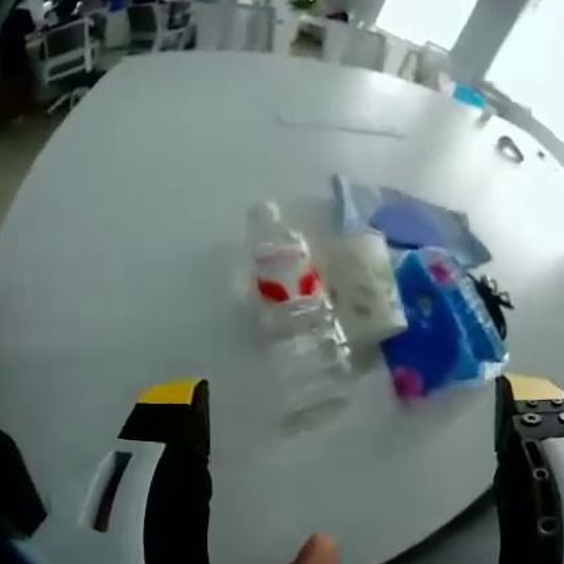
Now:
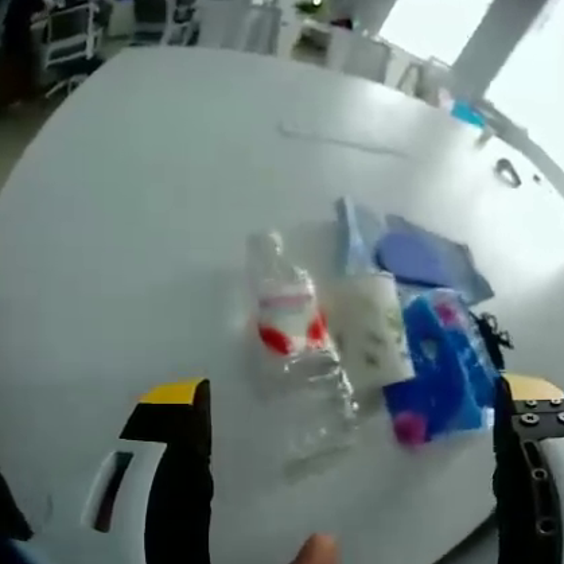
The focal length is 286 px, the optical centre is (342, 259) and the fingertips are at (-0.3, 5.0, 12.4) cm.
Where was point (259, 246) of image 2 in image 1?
[257, 218]
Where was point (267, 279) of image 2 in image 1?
[264, 243]
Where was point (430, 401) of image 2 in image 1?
[426, 356]
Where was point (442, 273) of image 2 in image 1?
[437, 238]
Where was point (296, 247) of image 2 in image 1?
[295, 220]
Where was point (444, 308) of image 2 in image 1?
[439, 268]
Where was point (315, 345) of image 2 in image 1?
[310, 297]
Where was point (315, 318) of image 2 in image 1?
[308, 273]
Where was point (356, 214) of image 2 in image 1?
[351, 189]
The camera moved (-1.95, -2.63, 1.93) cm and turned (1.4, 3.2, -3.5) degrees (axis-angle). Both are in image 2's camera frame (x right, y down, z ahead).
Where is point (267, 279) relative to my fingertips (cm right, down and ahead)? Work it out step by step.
In image 1: (264, 243)
Lens distortion: small
Corrected for the turn = (264, 243) rotated by (-1.4, -3.2, 3.5) degrees = (248, 244)
Disparity in y = 244 − 279 = -35 px
Pixels from centre = 244 − 259 = -15 px
Depth = (focal length × move down − pixels from centre × move ahead) / disparity = (286 × (-2.63) − (-15) × 1.93) / (-35) = (-752.18 − (-28.95)) / (-35) = -723.23 / (-35) = 20.7 cm
Right of the camera ≈ -5.6 cm
Down from the camera ≈ 1.4 cm
Offset = (right, down, depth) − fingertips = (-5.6, 1.4, 20.7) − (-0.3, 5.0, 12.4) = (-5.3, -3.6, 8.3) cm
If I closed now, would that point be between the fingertips? no
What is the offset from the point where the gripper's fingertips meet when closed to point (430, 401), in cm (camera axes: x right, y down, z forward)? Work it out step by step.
In image 1: (426, 356)
Lens distortion: too large to triangulate
Depth by eye ≈ 20.8 cm
Right of the camera ≈ 7.2 cm
Down from the camera ≈ 11.7 cm
Offset = (right, down, depth) − fingertips = (7.2, 11.7, 20.8) − (-0.3, 5.0, 12.4) = (7.5, 6.7, 8.4) cm
If I closed now, would that point be between the fingertips? no
